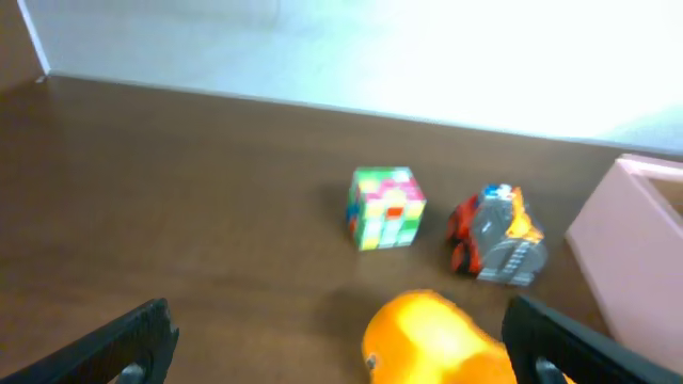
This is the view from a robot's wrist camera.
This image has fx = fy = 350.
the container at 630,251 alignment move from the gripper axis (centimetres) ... right: 24.7 / down: 10.2
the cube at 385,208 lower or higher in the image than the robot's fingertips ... higher
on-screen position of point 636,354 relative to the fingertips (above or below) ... below
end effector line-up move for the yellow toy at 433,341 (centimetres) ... right: 5.5 / down: 9.9
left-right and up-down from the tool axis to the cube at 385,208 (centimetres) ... right: 3.9 / down: 8.0
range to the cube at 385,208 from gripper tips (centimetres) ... 22.6
